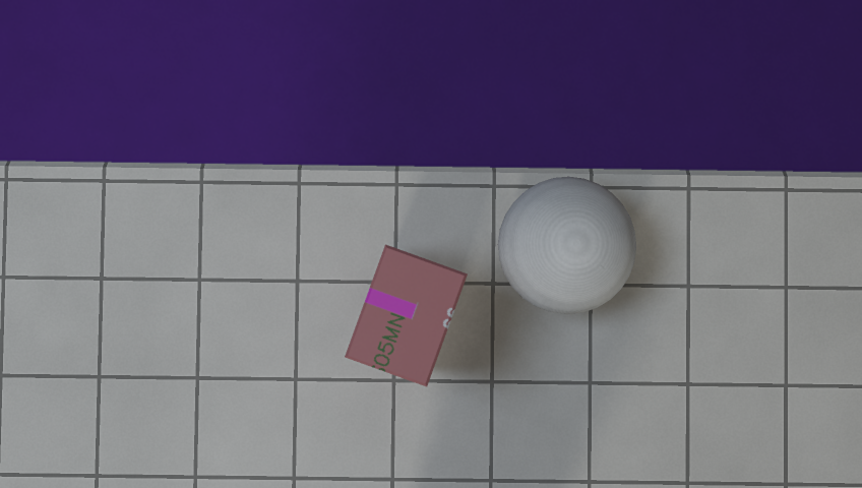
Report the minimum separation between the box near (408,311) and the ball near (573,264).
1.3 centimetres
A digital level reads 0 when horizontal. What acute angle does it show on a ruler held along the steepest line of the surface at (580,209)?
27 deg
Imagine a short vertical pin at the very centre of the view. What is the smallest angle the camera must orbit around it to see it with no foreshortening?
88 deg
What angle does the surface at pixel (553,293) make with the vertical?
41 deg
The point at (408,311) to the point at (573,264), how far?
5.5 centimetres
